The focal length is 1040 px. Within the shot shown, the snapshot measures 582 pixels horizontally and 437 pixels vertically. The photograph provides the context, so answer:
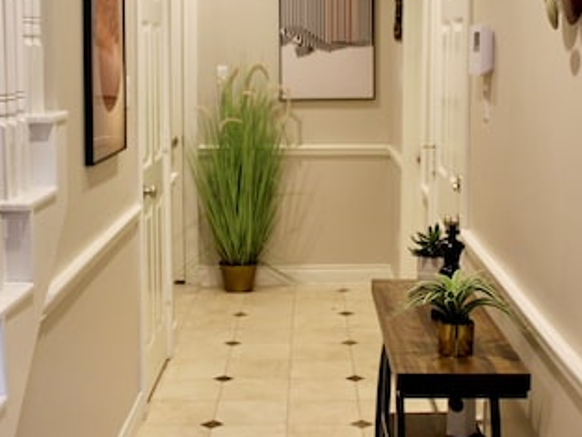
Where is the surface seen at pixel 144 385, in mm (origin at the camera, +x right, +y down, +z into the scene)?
(-613, 701, 4397)

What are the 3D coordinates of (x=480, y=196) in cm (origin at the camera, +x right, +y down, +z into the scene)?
(62, -7, 335)

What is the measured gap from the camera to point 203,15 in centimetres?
669

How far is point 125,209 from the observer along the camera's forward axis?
400 cm

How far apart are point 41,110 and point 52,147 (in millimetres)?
136

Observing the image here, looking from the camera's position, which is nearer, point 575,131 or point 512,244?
point 575,131

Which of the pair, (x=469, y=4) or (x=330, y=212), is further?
(x=330, y=212)

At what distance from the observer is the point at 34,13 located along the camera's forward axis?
2.58 metres

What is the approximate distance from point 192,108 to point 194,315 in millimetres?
1391

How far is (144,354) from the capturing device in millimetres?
4389

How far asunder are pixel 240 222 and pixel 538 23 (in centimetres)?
420

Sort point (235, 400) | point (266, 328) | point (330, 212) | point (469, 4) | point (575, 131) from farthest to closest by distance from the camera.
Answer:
point (330, 212) → point (266, 328) → point (235, 400) → point (469, 4) → point (575, 131)

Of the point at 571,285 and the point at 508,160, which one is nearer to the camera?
the point at 571,285

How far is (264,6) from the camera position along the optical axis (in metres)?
6.68

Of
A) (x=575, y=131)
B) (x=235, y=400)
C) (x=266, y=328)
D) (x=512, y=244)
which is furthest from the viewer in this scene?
(x=266, y=328)

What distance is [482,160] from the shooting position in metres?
3.32

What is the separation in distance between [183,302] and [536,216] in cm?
415

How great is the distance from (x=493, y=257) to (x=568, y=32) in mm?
1036

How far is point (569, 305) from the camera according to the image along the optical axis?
2.23 metres

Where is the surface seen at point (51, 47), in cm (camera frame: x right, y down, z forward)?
(-62, -45, 275)

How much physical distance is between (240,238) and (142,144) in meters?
2.21

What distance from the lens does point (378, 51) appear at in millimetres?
6743

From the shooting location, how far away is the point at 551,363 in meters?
2.39
